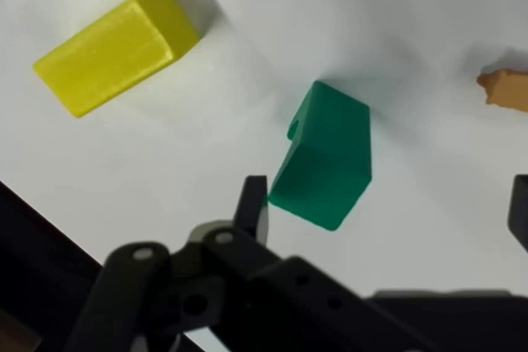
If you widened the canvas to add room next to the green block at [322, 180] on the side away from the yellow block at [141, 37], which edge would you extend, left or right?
Right.
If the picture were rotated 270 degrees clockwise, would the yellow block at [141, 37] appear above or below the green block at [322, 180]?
Below.
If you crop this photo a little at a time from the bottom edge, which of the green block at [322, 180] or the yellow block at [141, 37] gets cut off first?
The green block.
